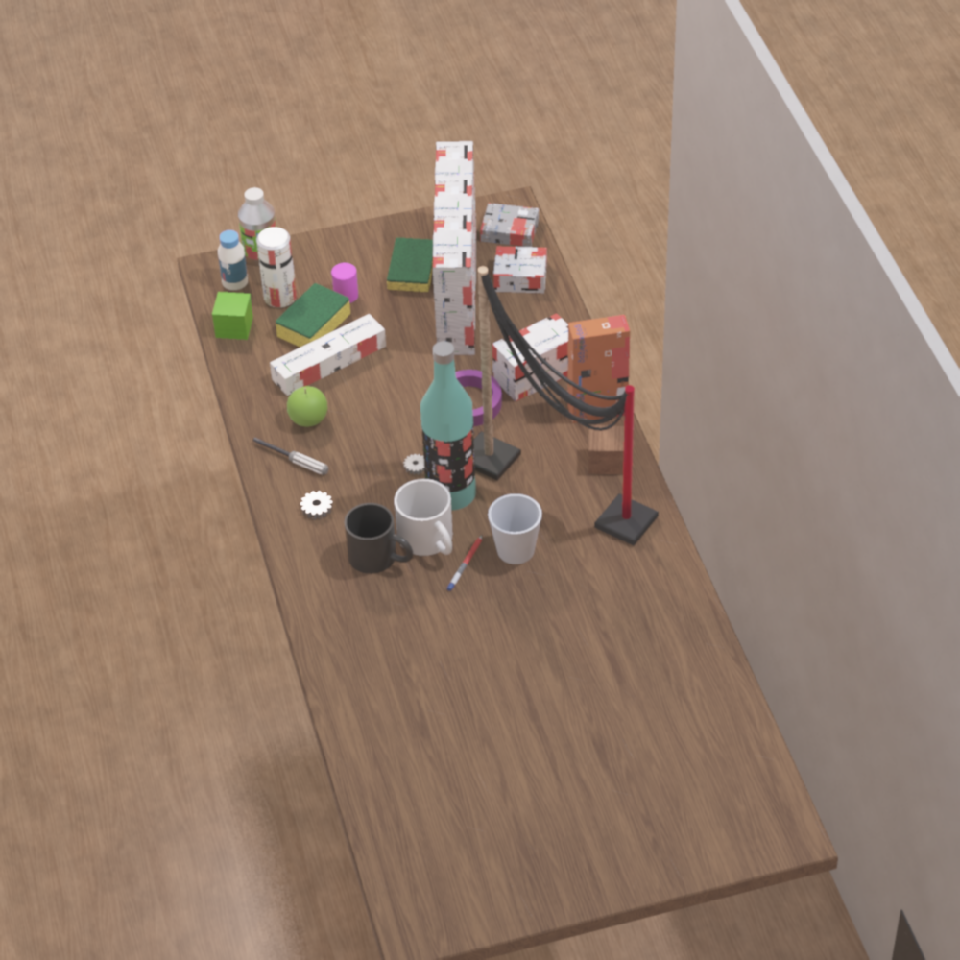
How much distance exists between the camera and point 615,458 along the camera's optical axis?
12.073 ft

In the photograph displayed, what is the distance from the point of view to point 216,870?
427.0cm

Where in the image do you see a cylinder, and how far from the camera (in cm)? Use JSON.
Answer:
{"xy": [346, 280], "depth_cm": 394.6}

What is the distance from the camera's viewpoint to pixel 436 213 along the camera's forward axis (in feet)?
12.604

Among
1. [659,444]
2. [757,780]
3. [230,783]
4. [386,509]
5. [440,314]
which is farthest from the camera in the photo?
[659,444]

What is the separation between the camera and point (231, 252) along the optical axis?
3.959 m

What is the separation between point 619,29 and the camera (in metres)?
5.895

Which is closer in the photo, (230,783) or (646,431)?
(230,783)

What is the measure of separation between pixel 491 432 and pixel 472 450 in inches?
3.39

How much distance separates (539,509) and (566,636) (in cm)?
19.4

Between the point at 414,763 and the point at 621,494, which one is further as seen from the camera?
the point at 621,494

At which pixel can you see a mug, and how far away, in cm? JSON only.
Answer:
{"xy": [424, 516], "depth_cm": 365.3}

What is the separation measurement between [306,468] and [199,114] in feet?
7.197

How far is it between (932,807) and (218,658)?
153.0cm

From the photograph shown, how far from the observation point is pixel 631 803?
3292 millimetres

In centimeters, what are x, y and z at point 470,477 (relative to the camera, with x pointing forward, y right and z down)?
(363.8, -1.4, -0.4)

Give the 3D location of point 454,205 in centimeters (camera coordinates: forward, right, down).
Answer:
(385.3, -4.0, -43.3)

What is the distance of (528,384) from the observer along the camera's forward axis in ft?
12.498

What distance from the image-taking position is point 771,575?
418.7 cm
